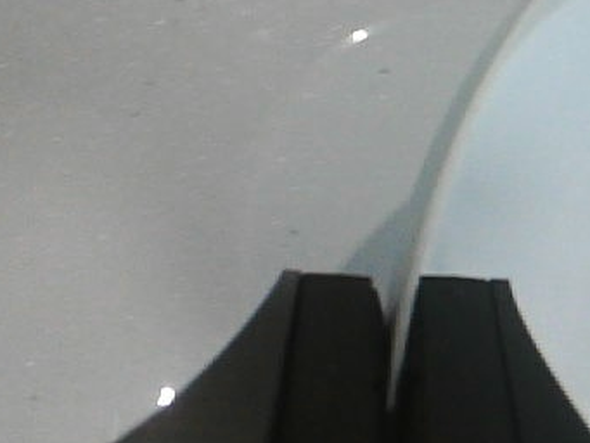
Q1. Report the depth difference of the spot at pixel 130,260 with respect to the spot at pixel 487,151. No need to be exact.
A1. 69 mm

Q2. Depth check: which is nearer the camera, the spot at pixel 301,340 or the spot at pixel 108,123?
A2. The spot at pixel 301,340

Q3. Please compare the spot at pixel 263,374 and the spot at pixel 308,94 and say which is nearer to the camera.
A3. The spot at pixel 263,374

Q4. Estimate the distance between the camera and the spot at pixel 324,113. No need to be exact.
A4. 209 mm

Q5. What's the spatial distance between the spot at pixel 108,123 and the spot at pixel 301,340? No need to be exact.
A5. 114 mm

